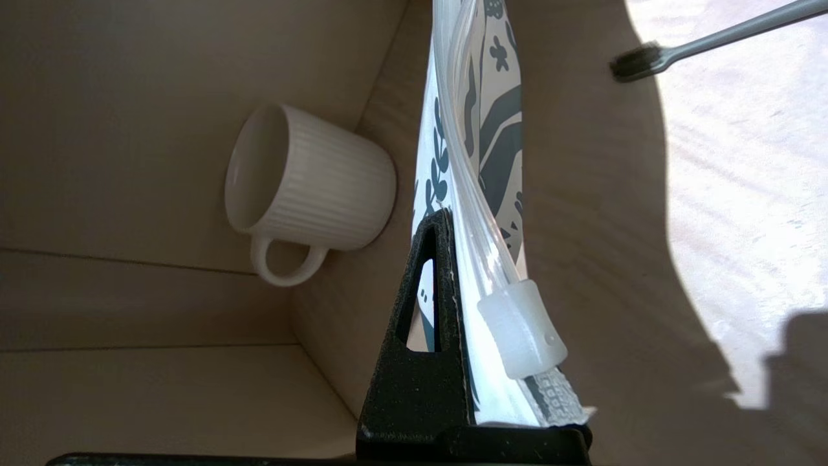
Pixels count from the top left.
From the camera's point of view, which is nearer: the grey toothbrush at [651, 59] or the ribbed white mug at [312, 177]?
grey toothbrush
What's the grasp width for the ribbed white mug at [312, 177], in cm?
11.9
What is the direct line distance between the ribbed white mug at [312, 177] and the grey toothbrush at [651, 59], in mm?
198
